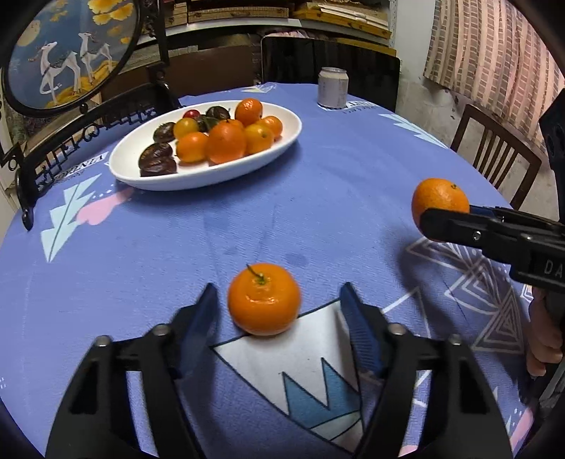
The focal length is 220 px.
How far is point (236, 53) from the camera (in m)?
0.81
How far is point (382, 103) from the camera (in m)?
1.17
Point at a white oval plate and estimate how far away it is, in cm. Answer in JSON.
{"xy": [226, 175], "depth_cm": 18.2}
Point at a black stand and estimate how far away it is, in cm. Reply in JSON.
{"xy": [160, 74], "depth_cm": 31.8}
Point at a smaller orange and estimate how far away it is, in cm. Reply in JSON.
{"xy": [263, 298], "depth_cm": 10.0}
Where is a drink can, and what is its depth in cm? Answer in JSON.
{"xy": [333, 87], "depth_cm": 37.0}
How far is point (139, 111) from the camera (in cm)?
33.2
